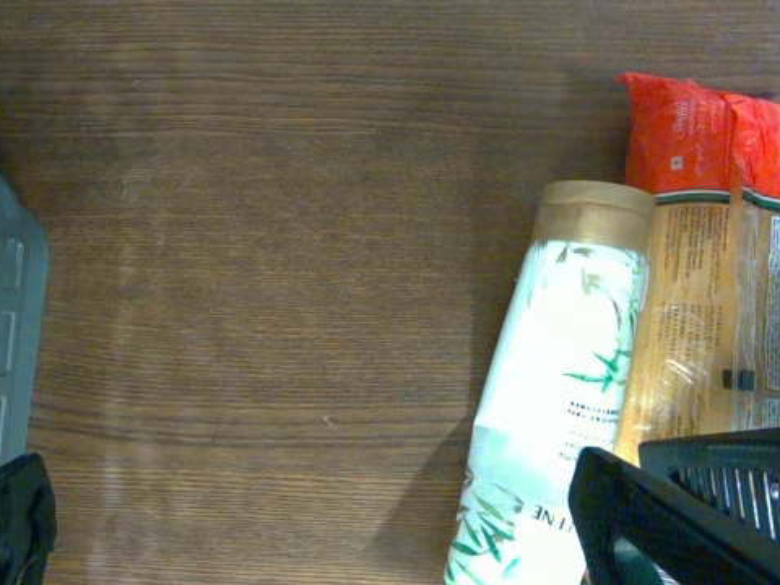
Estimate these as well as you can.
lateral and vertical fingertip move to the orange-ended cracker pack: Right 7.1 inches and up 1.2 inches.
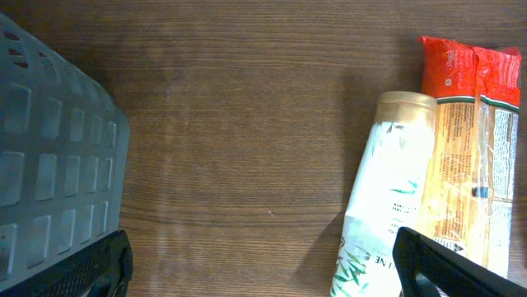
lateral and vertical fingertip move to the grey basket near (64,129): Left 5.0 inches and up 0.4 inches.
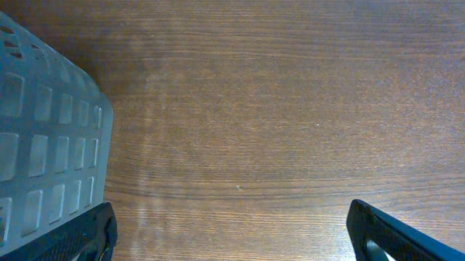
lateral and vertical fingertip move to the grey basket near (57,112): Left 5.0 inches and up 0.4 inches.
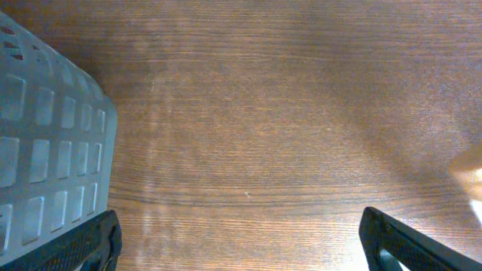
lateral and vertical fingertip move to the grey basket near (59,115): Left 5.0 inches and up 0.4 inches.
